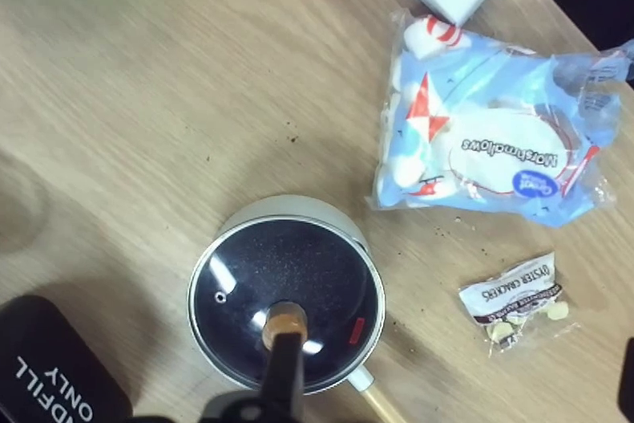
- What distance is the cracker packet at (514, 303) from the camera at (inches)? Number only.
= 23.5
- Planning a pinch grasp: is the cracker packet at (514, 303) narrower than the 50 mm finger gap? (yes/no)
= No.
